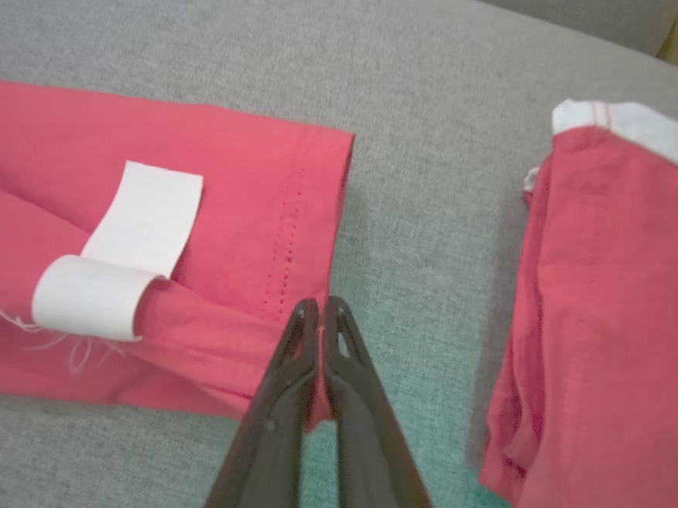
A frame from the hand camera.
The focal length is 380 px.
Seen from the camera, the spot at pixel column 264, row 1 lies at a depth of 20.1 cm.
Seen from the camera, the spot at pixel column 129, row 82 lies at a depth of 16.5 cm.
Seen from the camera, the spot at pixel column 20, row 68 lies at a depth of 16.1 cm.
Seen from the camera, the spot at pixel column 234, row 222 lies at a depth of 11.8 cm.
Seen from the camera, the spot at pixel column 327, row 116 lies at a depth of 17.2 cm.
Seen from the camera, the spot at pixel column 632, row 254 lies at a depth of 12.6 cm.
